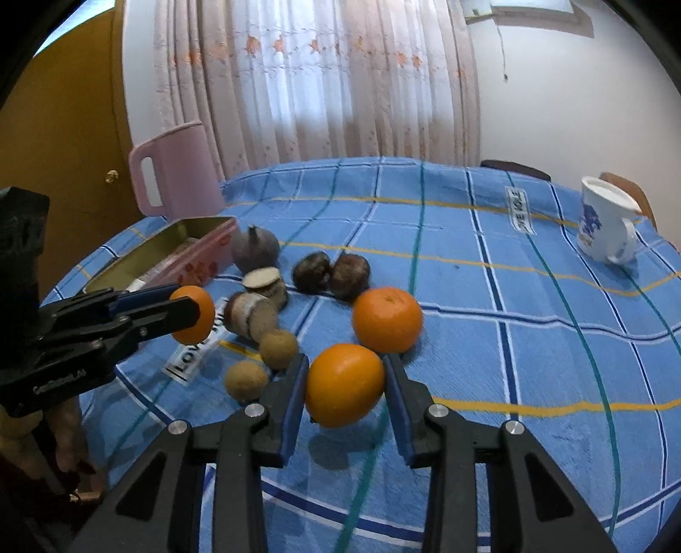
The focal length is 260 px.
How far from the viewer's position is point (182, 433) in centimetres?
6.1

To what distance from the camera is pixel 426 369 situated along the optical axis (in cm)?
15.4

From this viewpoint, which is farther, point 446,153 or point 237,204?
point 446,153

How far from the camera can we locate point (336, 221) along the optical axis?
0.35m

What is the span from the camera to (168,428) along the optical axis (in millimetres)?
61

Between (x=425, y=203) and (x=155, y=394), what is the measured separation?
1.342ft

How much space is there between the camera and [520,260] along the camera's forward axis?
23.7cm

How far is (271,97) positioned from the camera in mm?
914

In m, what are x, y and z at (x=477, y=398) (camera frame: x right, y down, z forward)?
(0.078, 0.062, 0.129)

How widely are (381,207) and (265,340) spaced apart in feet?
0.95

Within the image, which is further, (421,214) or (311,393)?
(421,214)

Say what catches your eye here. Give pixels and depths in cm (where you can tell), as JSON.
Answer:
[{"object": "pink jug", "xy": [179, 170], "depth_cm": 40.1}, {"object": "white mug", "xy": [607, 226]}]

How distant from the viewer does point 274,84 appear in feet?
2.93

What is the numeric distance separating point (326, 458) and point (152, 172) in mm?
1230

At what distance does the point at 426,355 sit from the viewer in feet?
0.53

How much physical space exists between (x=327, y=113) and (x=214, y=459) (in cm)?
144.2

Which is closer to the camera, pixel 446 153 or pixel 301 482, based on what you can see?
pixel 301 482

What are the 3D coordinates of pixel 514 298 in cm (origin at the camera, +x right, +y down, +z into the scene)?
(14.6, 0.5, 19.0)
